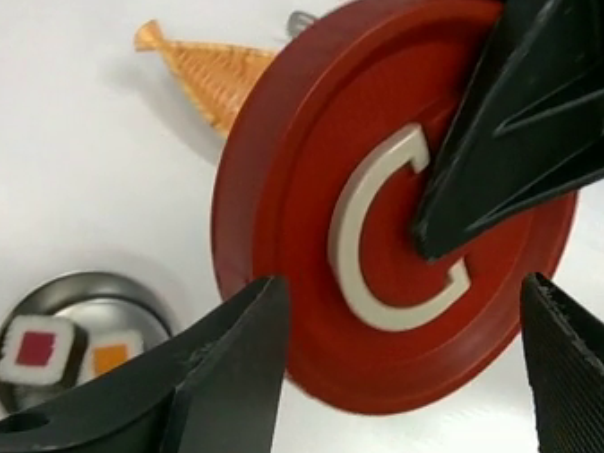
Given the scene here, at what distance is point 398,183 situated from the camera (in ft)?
0.570

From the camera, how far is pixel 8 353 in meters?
0.449

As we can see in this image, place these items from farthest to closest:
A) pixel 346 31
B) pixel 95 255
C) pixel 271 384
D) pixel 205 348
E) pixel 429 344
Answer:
1. pixel 95 255
2. pixel 429 344
3. pixel 346 31
4. pixel 271 384
5. pixel 205 348

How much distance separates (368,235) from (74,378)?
1.105 ft

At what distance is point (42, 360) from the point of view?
445 millimetres

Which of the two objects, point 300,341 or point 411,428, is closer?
point 300,341

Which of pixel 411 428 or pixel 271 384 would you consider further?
pixel 411 428

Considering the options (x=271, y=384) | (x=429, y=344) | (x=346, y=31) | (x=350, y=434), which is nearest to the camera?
(x=271, y=384)

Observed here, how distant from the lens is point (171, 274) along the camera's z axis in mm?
529

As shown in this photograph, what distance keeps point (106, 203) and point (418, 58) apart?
421 mm

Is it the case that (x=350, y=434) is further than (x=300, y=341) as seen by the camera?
Yes

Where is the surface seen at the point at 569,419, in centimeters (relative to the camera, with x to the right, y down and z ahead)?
(3.9, 2.9, 10.0)

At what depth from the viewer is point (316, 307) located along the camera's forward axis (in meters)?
0.175

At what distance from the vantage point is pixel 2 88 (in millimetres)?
581

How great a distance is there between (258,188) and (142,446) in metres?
0.084

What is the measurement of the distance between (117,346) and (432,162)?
0.346m

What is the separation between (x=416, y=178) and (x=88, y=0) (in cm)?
52.9

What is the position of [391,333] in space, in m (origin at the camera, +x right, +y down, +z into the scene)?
(0.025, 0.029, 0.192)

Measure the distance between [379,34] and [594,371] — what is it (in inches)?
3.52

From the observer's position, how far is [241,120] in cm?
16.2

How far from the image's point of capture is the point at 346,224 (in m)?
0.166

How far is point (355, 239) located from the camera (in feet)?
0.555

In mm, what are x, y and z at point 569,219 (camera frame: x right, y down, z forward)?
(82, -2, 206)
